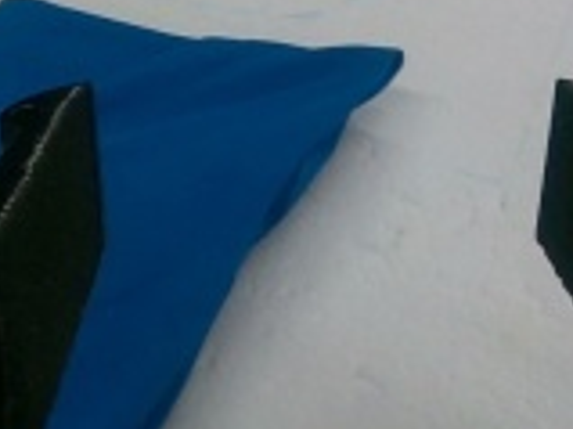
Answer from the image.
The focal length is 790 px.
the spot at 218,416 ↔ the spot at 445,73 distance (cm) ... 13.3
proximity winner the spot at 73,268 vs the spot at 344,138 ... spot at 73,268
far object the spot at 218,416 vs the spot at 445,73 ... spot at 445,73
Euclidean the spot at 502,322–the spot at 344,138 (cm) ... 7.7
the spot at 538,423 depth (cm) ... 18.3
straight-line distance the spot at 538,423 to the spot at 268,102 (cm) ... 12.3
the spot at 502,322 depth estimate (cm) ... 19.9
